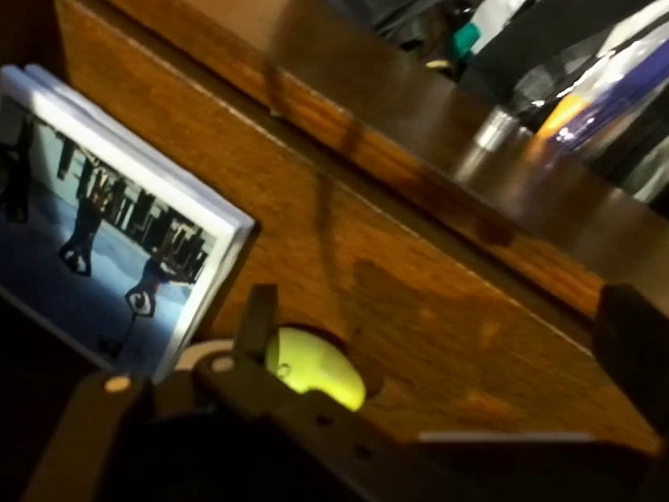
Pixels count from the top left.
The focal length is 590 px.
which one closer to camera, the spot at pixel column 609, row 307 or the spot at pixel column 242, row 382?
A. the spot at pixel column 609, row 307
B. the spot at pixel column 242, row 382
B.
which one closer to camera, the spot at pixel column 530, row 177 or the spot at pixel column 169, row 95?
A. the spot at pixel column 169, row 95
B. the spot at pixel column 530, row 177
A.
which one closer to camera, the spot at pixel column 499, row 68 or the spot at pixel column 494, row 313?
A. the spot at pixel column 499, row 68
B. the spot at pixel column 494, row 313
B.
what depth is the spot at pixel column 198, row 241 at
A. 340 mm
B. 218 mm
B.
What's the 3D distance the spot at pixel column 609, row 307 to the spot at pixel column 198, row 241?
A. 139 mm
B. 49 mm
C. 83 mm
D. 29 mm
A.
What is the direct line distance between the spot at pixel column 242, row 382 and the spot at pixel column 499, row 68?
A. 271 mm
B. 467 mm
A.
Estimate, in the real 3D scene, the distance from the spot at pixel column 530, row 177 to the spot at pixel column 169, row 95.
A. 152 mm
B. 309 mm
A.
